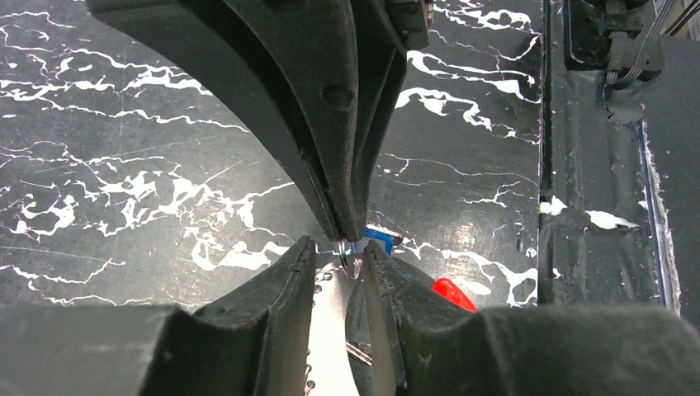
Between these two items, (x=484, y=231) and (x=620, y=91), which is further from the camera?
(x=620, y=91)

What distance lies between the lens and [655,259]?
8.64 inches

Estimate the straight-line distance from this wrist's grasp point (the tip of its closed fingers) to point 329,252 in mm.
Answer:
80

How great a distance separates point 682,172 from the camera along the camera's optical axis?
240 millimetres

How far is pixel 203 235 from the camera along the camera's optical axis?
236 mm

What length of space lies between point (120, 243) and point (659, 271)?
343 millimetres

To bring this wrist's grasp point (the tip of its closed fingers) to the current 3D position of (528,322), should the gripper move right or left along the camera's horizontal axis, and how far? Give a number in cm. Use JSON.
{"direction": "right", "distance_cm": 1.9}

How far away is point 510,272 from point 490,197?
51 mm

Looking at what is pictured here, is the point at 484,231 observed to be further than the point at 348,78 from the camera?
Yes

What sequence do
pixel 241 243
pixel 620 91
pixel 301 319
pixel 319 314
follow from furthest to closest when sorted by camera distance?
1. pixel 620 91
2. pixel 241 243
3. pixel 319 314
4. pixel 301 319

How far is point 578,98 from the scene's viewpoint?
0.275 meters

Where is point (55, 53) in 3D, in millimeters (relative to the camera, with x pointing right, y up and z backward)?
(-257, 132, -315)

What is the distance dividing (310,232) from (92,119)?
204mm

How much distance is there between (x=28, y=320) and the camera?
0.107 ft

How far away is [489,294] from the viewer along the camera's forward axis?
0.213 m

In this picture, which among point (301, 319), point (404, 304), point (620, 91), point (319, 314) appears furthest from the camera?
point (620, 91)

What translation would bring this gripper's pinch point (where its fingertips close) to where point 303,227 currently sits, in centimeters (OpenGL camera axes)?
(-2.4, 0.1, -8.6)

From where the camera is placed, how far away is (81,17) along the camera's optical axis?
33.3cm

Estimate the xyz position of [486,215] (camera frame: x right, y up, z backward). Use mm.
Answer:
(94, -9, -234)

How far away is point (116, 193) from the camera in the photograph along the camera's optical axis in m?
0.252

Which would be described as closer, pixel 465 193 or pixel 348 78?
pixel 348 78

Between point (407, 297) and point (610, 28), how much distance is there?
331 millimetres

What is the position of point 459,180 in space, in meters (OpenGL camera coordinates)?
(0.080, 0.015, -0.246)

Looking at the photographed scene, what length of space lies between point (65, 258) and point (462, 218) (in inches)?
10.35

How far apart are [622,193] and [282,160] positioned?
24.3cm

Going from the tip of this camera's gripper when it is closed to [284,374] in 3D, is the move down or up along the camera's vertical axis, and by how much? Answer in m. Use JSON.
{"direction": "down", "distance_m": 0.018}

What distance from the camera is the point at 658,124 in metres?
0.257
